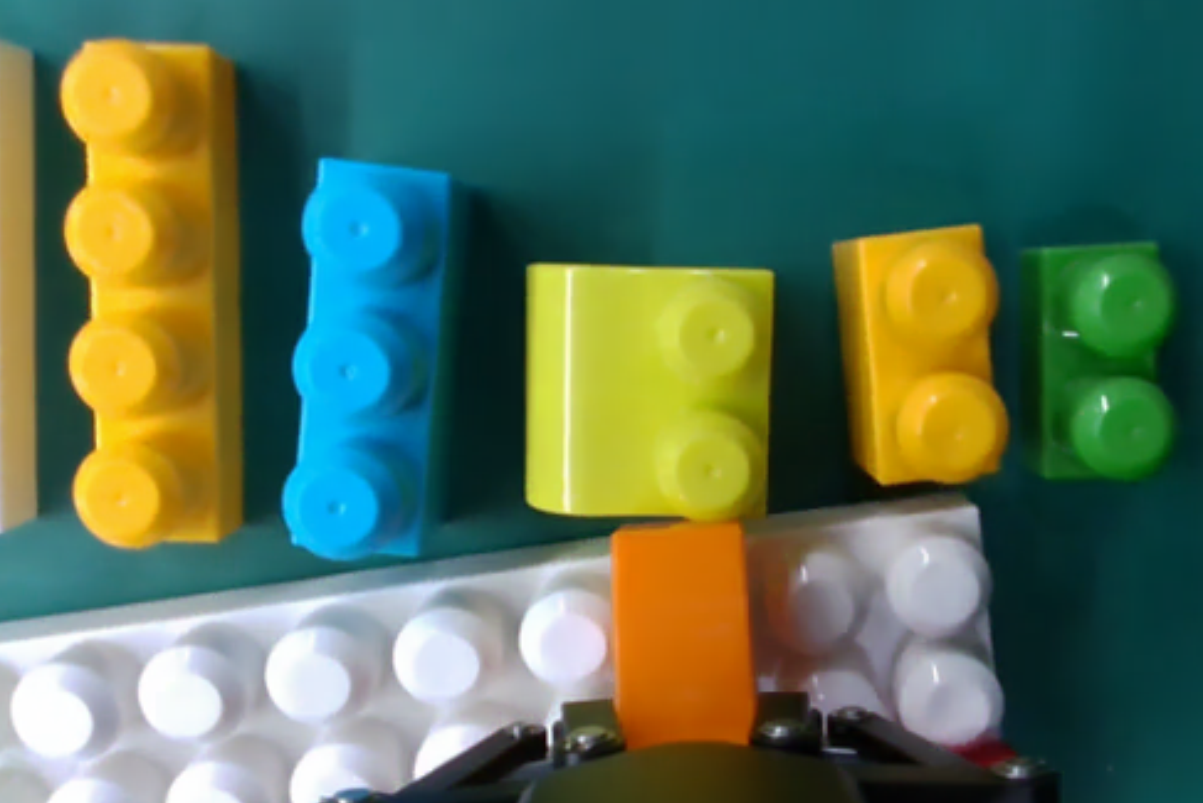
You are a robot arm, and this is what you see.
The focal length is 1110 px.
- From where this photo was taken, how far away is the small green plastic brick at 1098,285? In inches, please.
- 11.2 in
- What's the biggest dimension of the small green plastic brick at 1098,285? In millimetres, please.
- 62 mm
